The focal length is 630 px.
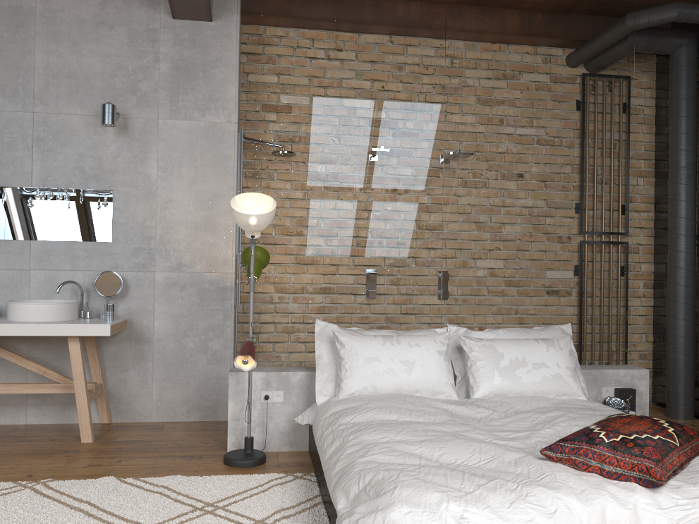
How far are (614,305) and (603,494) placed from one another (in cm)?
261

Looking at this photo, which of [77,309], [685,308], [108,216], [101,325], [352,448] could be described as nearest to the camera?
[352,448]

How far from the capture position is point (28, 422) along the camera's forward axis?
14.6 ft

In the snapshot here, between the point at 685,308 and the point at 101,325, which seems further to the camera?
the point at 685,308

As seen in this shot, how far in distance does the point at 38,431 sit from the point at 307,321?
2.00m

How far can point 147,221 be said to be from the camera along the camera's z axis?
4598 millimetres

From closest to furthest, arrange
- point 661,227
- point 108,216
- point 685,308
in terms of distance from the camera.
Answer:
point 108,216 < point 685,308 < point 661,227

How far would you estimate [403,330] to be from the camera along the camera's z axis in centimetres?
423

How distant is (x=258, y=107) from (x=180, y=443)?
2.24m

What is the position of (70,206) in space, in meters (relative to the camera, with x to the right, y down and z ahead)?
(-2.01, -0.40, 4.51)

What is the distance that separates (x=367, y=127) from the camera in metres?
4.21

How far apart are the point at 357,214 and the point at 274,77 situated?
105cm

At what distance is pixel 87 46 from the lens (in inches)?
179

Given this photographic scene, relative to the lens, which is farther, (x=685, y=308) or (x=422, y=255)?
(x=685, y=308)

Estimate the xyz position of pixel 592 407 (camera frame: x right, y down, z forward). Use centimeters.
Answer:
(136, 81, 349)

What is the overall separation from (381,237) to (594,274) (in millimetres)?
1561

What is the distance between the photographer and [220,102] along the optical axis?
469cm

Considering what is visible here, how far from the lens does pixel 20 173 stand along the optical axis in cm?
447

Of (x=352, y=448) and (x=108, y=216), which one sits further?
(x=108, y=216)

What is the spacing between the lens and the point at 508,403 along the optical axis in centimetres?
351

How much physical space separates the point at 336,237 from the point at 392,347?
2.97ft

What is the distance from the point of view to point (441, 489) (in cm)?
210

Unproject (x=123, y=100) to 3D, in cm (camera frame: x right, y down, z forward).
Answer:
(-166, -118, 458)
